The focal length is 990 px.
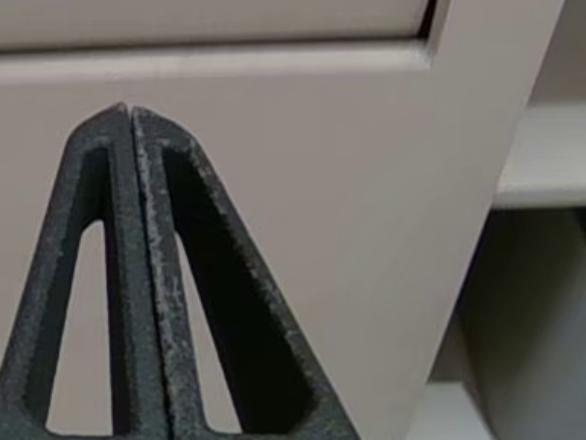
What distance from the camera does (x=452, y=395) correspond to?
98.6 cm

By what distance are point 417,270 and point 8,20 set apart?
293mm

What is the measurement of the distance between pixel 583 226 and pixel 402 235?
0.212 meters

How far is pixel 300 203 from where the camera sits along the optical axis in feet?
1.870

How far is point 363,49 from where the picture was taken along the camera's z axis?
0.500 m

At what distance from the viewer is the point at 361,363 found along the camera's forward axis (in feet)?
2.305

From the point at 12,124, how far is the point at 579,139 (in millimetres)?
334

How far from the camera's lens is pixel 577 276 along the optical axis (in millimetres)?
748

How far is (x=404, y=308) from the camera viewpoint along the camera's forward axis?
65.6 centimetres

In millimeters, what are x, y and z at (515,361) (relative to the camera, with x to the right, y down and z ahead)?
(173, 114, 878)

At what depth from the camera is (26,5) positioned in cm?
45.5

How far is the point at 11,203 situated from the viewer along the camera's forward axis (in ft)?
1.778

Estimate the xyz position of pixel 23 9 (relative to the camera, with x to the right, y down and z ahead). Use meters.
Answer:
(-0.127, -0.101, 0.457)

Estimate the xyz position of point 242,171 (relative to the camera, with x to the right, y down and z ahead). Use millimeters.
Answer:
(-28, -27, 544)

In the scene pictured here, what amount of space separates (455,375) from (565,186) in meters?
0.425

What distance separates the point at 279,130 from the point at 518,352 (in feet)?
1.376

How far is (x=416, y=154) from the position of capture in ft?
1.801
